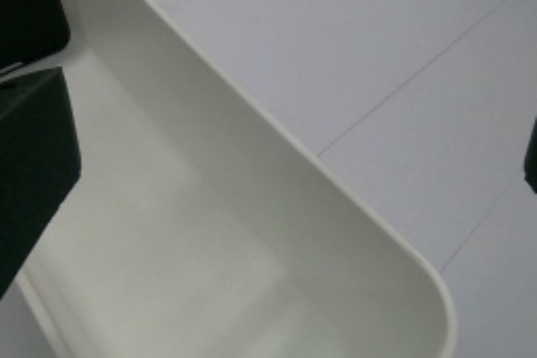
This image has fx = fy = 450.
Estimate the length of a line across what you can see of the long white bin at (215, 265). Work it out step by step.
Physical span ~ 9.6 cm
Edge pixels: (47, 332), (261, 110)
Span in the image = sqrt((261 - 47)**2 + (332 - 110)**2) = 308 px
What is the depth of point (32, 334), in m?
0.20
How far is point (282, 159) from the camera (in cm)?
17.3
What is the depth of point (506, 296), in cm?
23.7
